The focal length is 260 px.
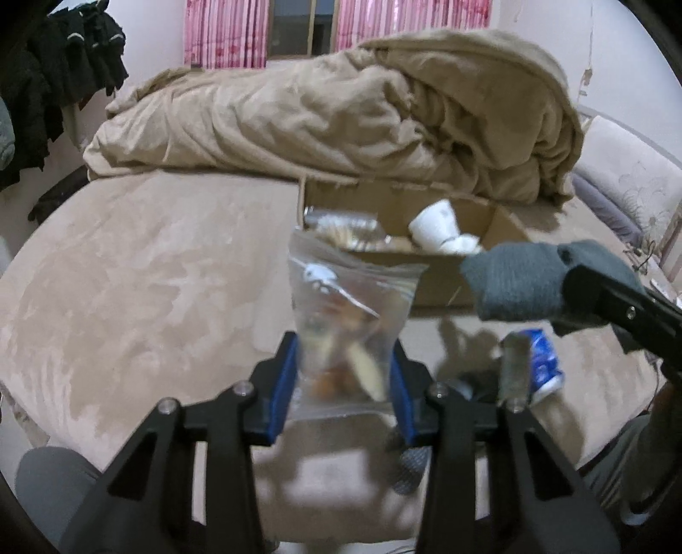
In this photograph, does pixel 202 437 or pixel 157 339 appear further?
pixel 157 339

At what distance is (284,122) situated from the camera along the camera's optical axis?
363 mm

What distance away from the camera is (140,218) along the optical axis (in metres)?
0.300

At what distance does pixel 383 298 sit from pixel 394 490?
0.436ft

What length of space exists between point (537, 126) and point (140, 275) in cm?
59.4

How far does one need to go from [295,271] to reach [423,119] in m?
0.428

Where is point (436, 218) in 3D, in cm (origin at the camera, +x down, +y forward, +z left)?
(-6.4, 27.4, -10.8)

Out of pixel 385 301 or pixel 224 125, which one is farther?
pixel 224 125

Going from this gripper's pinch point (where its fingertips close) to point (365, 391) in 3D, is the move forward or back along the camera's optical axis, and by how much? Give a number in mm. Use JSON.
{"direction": "back", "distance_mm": 23}

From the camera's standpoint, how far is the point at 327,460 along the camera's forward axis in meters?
0.139

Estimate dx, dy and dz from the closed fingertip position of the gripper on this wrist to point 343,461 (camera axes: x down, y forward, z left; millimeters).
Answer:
(86, 9, -3)

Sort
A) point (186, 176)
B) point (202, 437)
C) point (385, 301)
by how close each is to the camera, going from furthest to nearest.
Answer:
1. point (186, 176)
2. point (385, 301)
3. point (202, 437)

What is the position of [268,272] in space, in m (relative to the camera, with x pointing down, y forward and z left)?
(-0.003, 0.245, 0.068)

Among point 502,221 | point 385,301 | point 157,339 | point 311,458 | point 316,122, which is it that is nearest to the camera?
point 385,301

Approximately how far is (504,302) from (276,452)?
0.158 metres

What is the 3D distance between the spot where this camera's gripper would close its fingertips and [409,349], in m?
0.097

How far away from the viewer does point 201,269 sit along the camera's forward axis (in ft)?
0.781

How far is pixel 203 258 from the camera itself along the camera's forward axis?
0.251 m

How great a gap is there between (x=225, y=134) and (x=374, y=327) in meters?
0.440

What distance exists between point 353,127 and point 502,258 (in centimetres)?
33.5

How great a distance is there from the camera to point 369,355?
107mm

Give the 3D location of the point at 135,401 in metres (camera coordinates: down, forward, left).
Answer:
(0.096, 0.137, 0.156)

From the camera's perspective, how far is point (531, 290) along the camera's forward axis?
0.308ft

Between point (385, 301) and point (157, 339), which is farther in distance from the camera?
point (157, 339)

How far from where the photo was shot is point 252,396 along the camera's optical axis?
72mm

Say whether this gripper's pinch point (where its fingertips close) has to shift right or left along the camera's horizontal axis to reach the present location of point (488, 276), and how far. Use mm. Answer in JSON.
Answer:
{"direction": "right", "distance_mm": 71}

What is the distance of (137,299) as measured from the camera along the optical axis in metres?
0.201
